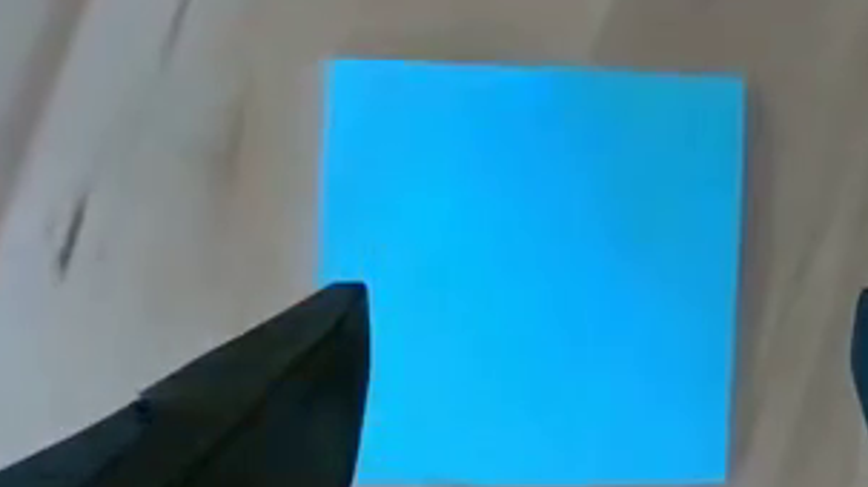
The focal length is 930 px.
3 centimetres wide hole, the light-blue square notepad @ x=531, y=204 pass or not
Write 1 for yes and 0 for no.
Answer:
0
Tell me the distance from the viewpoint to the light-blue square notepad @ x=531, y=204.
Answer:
About 17.4 centimetres.
